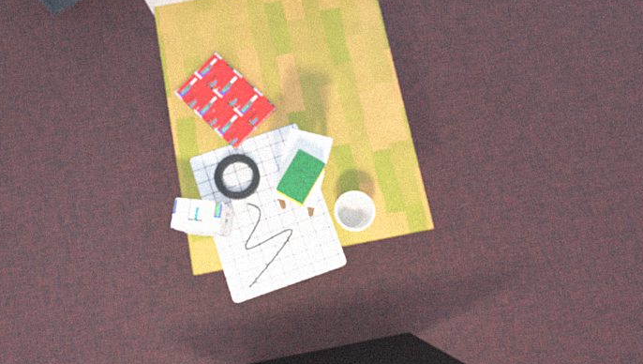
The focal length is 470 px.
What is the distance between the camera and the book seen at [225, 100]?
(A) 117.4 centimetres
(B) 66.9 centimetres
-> A
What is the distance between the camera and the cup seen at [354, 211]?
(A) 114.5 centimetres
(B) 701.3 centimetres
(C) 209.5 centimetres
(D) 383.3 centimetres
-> A
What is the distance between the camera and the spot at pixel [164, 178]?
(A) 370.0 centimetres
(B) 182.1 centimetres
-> B
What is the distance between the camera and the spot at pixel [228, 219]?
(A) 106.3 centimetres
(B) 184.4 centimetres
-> A
